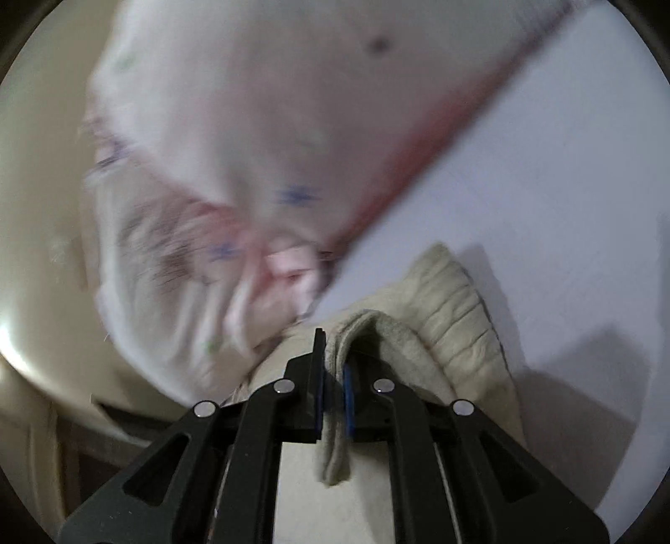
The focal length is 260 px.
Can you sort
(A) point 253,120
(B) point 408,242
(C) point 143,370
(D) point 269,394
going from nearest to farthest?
(D) point 269,394, (A) point 253,120, (B) point 408,242, (C) point 143,370

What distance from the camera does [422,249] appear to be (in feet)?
0.55

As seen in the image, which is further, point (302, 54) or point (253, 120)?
point (253, 120)

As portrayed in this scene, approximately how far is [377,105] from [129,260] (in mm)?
296

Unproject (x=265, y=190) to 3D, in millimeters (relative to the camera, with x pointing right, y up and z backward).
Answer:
(-49, 62, -178)

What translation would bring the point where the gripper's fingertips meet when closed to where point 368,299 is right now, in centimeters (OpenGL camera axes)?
(2.4, 1.9, -4.4)

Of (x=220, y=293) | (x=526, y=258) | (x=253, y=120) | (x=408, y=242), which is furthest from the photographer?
(x=220, y=293)

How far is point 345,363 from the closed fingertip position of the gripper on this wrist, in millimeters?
33

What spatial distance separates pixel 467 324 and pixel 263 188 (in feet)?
0.52

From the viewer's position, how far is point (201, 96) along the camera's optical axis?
0.398 feet

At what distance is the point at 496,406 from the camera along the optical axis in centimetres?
8.3

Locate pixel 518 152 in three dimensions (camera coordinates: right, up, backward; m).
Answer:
(0.116, 0.076, -0.115)

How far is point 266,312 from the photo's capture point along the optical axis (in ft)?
0.89

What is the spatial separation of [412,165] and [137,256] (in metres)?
0.29

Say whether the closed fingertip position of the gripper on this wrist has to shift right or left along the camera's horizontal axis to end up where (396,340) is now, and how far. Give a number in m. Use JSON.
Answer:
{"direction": "right", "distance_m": 0.027}

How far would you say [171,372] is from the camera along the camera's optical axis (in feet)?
1.09

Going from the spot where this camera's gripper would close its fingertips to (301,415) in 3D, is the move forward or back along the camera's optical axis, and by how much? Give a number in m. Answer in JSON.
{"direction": "back", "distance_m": 0.058}

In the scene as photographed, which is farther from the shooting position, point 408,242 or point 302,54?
point 408,242

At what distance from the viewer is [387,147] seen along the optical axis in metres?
0.16

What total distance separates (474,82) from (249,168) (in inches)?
6.82

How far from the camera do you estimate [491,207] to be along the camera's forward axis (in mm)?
128

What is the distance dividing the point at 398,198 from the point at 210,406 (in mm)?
196

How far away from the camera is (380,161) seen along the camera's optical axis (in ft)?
0.55

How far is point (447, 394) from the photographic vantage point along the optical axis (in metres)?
0.10

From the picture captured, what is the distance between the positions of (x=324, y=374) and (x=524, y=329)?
0.10 metres

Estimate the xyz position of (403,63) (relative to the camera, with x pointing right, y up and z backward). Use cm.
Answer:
(4.2, 12.6, -11.0)

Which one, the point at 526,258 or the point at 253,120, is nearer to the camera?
the point at 526,258
